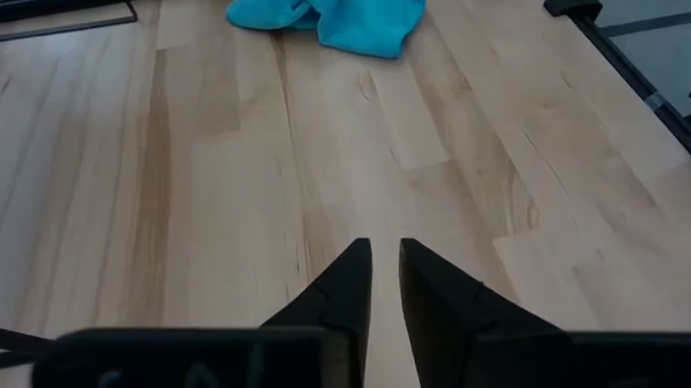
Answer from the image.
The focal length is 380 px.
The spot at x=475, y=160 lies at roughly 13 inches from the camera.
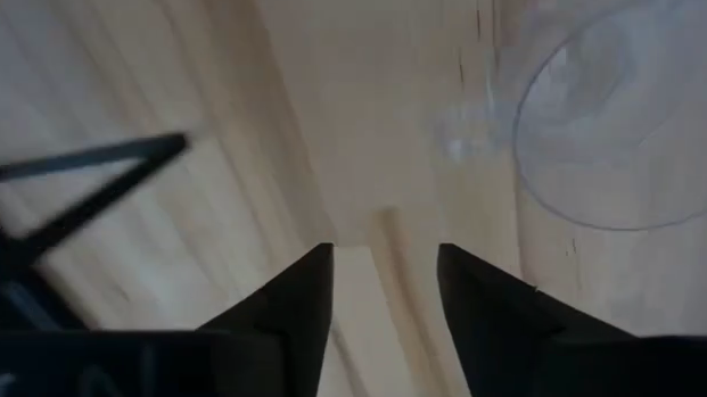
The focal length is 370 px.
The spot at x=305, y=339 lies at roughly 3 inches from the camera.
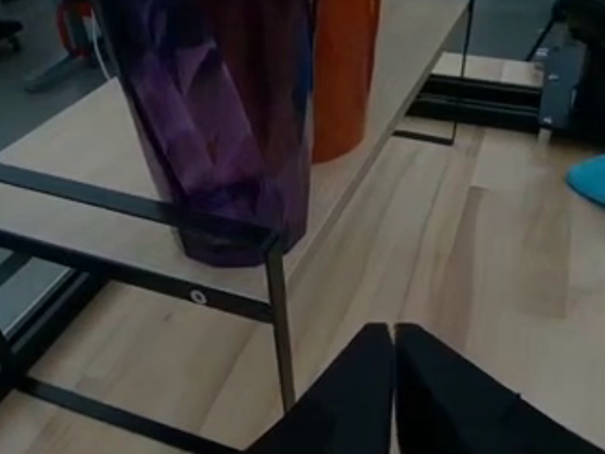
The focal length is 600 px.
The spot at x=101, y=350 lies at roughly 16 inches from the camera.
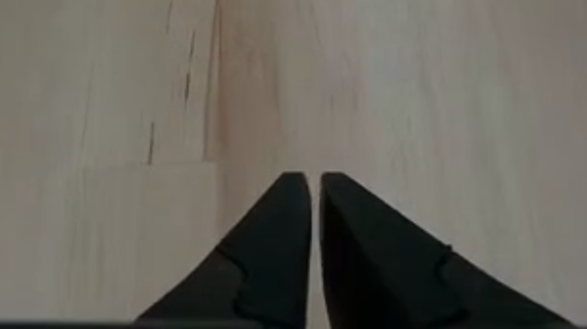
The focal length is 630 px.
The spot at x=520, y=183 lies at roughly 7 inches from the camera.
